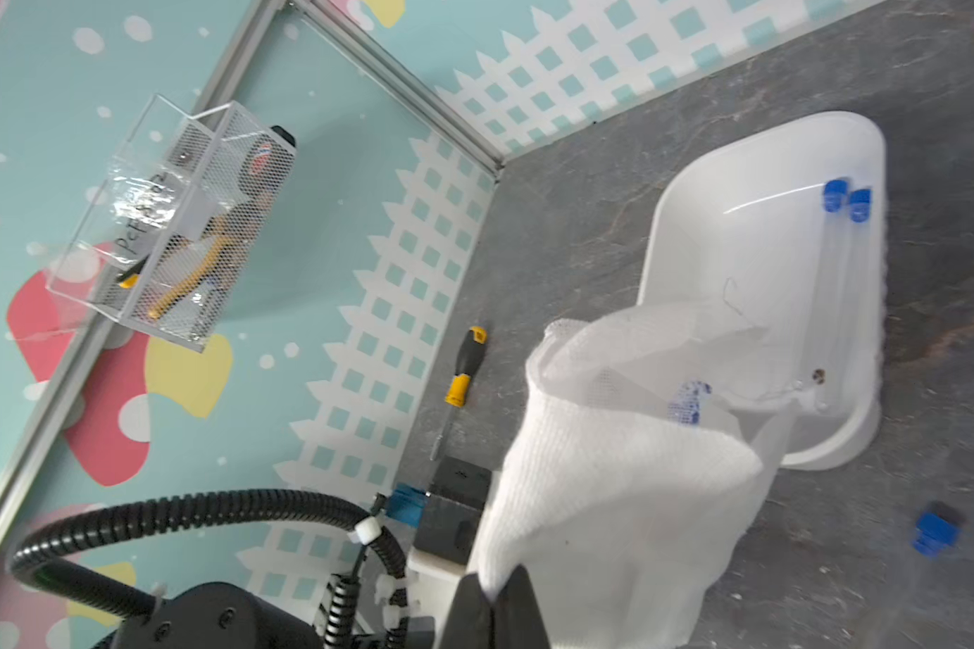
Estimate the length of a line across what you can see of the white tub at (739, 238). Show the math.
Physical size ≈ 16.7 cm
Edges: (640, 286), (883, 292)
Size in the image = √((883 − 640)² + (292 − 286)²) = 243 px
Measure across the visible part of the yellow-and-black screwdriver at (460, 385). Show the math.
Physical size ≈ 18.4 cm
Edges: (436, 459), (480, 327)
Size in the image = √((480 − 436)² + (459 − 327)²) = 139 px
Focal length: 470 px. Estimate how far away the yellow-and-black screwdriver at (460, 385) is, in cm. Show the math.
Depth = focal length × physical size / size in the image = 470 × 18.4 / 139 = 62.2 cm
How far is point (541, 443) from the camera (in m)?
0.095
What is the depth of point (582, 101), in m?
0.715
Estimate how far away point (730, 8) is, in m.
0.518
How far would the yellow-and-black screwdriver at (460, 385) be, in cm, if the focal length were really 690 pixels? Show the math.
Depth = focal length × physical size / size in the image = 690 × 18.4 / 139 = 91.3 cm
